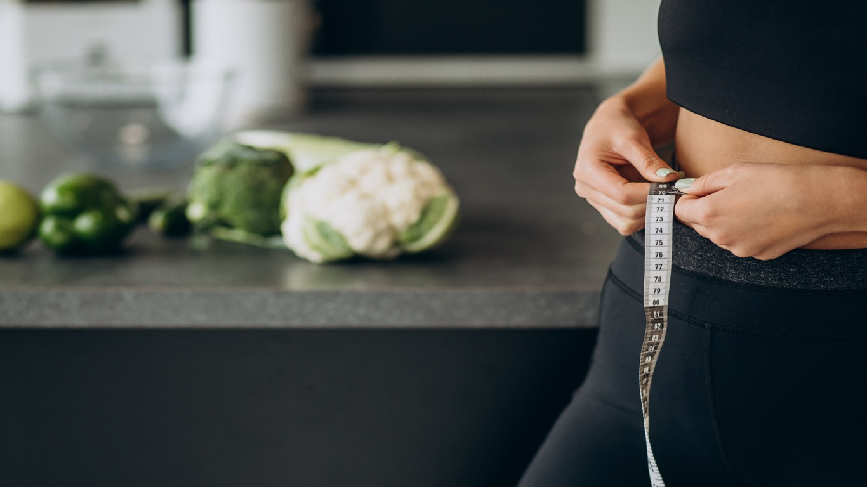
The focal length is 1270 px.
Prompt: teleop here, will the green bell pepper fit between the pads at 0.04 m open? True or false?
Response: False

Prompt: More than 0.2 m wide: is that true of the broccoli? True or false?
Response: False

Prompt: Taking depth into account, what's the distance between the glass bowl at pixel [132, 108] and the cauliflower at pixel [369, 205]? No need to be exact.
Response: Just about 0.6 m.

